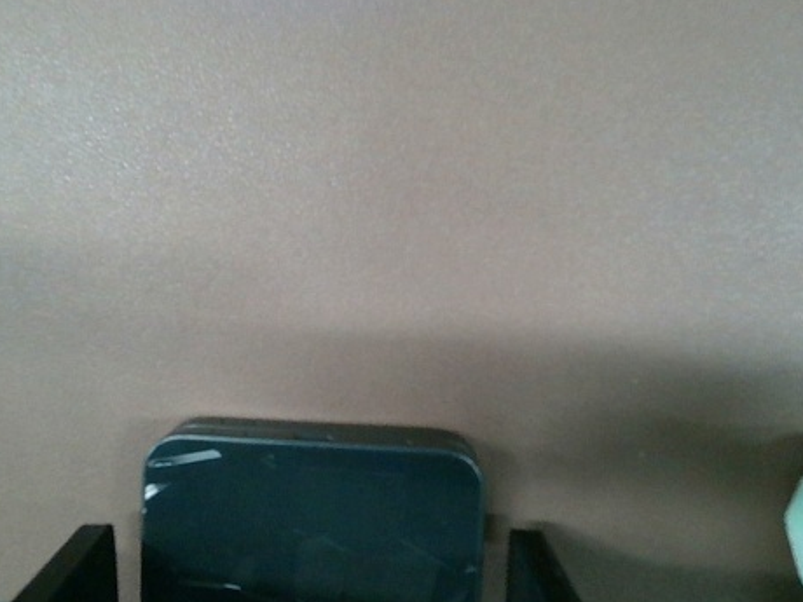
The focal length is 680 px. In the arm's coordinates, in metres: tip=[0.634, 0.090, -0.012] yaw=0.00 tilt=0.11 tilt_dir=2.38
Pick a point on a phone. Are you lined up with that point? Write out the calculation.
Phone: pixel (309, 567)
Spot straight below the gripper: (317, 546)
Error right in the image ≈ 0.002 m
Error up in the image ≈ 0.007 m, after correcting for the viewing angle (in raw pixels, the point is below the landing spot)
Image right, in the arm's axes = (cos(yaw), sin(yaw)) = (cos(0.00), sin(0.00)) = (1.000, 0.000)
Image up, in the arm's axes = (-sin(yaw), cos(yaw)) = (0.000, 1.000)
Move = error right * image right + error up * image up = 0.002 * (1.000, 0.000) + 0.007 * (0.000, 1.000) = (0.002, 0.007) m
Target = tip + move = (0.634, 0.090) + (0.002, 0.007) = (0.636, 0.097) m
Length of the move = sqrt(0.002^2 + 0.007^2) = 0.007 m
Lined up (within 0.02 m)? 0.007 < 0.02, so yes
